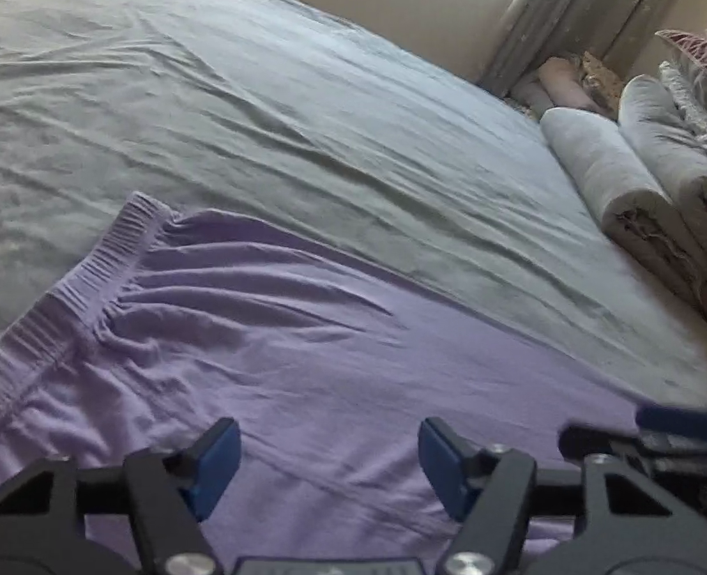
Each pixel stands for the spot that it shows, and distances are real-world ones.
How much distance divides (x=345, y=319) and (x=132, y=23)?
1.725 ft

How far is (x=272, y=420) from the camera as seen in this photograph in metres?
0.191

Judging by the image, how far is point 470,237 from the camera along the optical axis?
1.429ft

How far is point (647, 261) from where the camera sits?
29.04 inches

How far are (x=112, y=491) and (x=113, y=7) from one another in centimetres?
71.5

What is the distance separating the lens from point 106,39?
0.433 meters

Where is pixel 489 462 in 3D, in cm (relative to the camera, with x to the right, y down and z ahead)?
(3.1, 3.9, 10.0)

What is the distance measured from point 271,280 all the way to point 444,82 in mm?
1048

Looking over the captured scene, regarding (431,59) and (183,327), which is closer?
(183,327)

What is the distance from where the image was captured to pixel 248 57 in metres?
0.572

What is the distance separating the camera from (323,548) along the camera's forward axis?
15.6cm

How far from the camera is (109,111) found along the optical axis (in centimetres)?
31.8

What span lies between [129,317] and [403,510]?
141mm

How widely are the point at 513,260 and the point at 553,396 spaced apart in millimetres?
174

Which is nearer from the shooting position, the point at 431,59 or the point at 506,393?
the point at 506,393

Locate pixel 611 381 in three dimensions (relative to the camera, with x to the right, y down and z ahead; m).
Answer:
(0.226, 0.078, 0.368)

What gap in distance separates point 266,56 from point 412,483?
0.595 meters

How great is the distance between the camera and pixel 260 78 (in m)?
0.517

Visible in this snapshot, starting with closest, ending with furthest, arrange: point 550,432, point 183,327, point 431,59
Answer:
point 183,327
point 550,432
point 431,59

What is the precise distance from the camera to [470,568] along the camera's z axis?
2.32 inches

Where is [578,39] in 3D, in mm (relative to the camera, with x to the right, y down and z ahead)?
(1133, -1248, 1972)

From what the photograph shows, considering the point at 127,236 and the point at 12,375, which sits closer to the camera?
the point at 12,375

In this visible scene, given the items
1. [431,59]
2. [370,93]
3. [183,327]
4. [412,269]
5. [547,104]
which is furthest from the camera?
[431,59]
